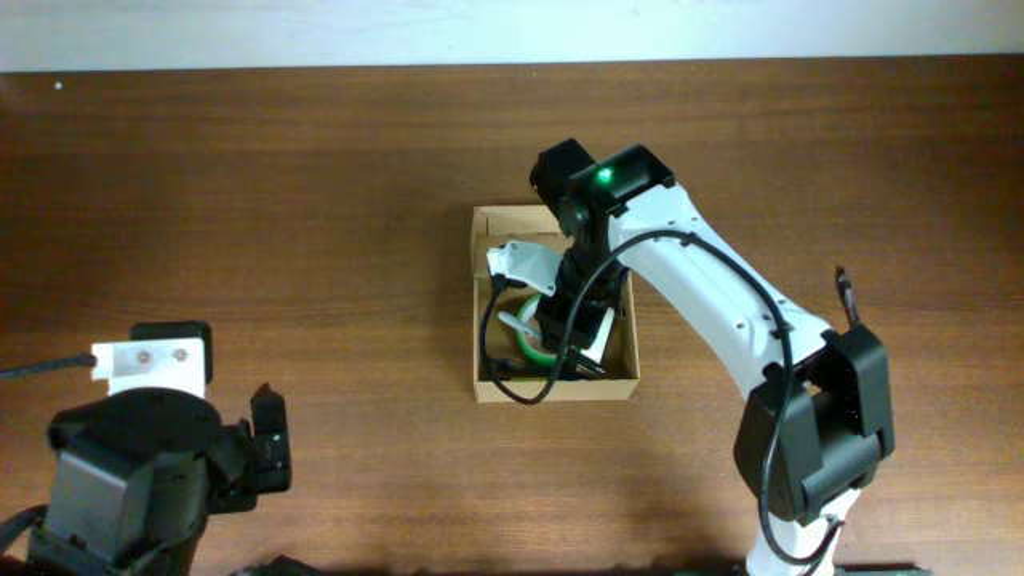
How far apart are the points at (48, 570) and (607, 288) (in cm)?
48.0
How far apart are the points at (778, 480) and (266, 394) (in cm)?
35.2
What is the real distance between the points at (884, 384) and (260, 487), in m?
0.42
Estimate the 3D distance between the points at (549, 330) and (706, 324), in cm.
27.5
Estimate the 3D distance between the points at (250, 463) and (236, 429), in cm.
2.6
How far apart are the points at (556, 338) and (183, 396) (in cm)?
47.8
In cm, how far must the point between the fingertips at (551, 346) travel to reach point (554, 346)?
1.3
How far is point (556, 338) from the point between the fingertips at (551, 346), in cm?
1.4
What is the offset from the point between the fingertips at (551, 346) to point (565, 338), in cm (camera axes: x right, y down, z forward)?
1.4, -1.1, -2.8
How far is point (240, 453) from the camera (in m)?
0.46
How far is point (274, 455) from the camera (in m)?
0.49
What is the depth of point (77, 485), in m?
0.33
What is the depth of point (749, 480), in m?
0.53
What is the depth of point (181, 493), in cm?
35.3
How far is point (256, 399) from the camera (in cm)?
48.6
